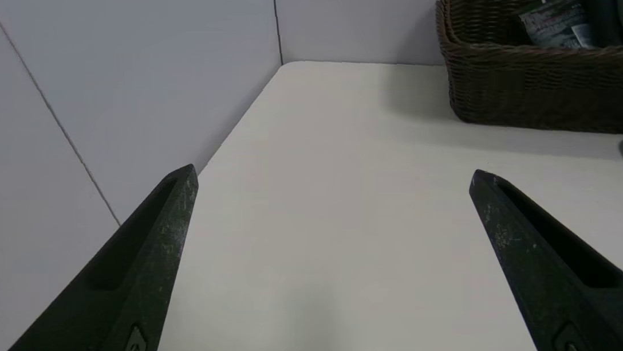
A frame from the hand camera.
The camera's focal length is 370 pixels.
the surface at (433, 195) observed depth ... 34.3 centimeters
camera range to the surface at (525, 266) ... 9.3 centimeters
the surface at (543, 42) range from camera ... 42.6 centimeters
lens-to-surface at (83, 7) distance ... 25.3 centimeters
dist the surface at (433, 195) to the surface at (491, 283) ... 9.9 centimeters
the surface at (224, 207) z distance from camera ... 35.1 centimeters
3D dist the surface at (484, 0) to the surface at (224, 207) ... 41.3 centimeters
